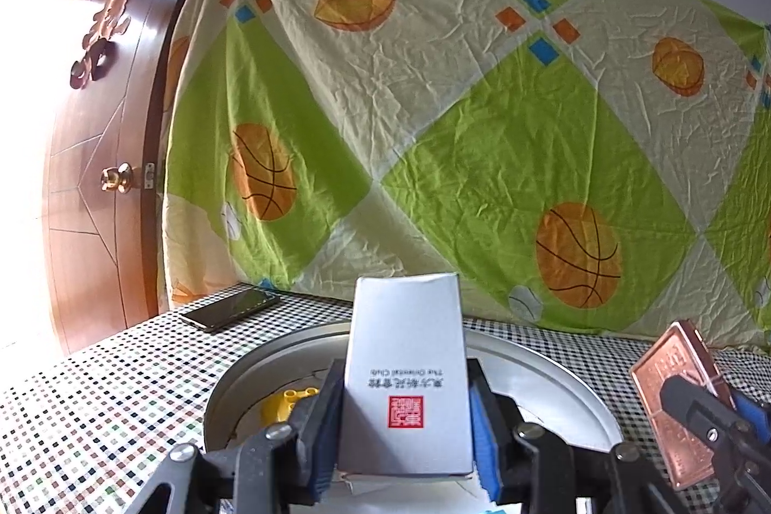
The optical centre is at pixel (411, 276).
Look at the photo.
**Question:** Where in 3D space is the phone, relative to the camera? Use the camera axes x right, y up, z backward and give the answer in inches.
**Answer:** [-10.0, -1.5, -17.2]

